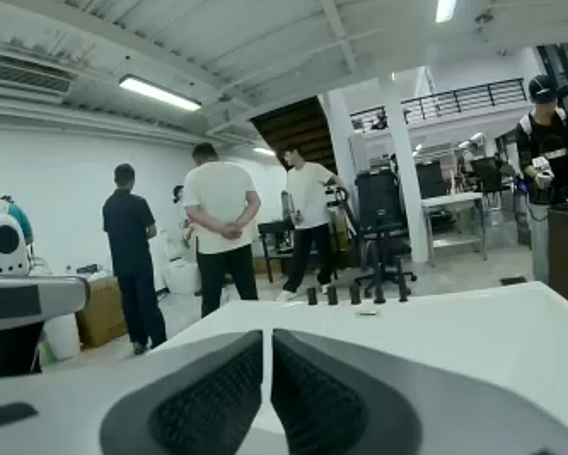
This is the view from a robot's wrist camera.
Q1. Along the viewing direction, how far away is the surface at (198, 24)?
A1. Approximately 195 centimeters

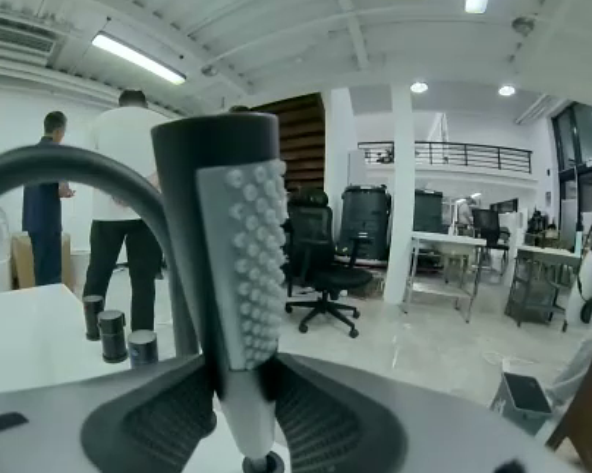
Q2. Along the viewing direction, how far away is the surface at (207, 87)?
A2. Approximately 290 centimeters

